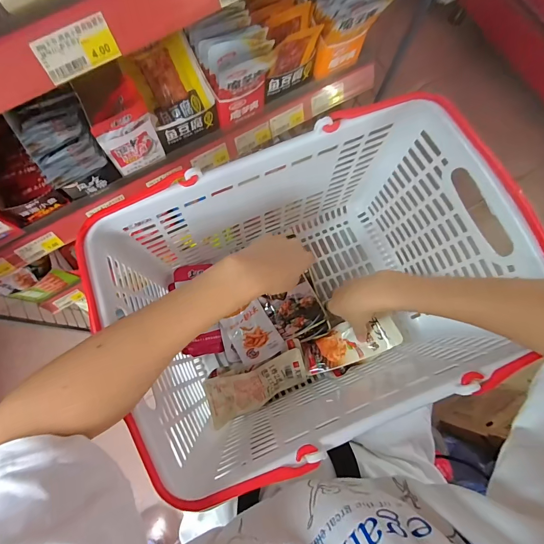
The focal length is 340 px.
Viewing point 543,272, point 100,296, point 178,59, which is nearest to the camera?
point 100,296

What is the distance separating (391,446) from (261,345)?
0.731ft

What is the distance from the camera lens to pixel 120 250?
390 millimetres

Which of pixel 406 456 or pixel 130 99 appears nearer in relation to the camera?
pixel 130 99

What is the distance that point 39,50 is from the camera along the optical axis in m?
0.25

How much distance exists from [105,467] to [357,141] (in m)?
0.43

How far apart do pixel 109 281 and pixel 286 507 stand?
0.967 feet

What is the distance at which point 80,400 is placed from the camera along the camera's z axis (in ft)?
0.83

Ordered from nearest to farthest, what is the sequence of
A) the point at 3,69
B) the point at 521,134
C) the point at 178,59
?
1. the point at 3,69
2. the point at 178,59
3. the point at 521,134

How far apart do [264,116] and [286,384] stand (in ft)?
1.34

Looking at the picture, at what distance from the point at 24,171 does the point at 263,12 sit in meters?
0.37

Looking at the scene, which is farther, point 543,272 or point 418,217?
point 418,217

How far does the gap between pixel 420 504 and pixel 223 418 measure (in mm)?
244

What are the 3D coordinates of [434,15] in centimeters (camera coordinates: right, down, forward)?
(61.2, -97.9, 134.4)

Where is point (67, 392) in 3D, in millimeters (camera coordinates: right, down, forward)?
(-160, 94, 249)

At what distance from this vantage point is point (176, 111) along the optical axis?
46.7cm

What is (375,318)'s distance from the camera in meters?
0.50

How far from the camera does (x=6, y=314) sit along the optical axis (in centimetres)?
57.2

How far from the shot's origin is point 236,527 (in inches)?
12.94

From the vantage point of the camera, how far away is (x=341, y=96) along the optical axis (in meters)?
0.56

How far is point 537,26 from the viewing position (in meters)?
1.12

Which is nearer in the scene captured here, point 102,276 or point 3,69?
point 3,69

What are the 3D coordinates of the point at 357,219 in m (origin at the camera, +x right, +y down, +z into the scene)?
(0.142, -0.089, 0.586)
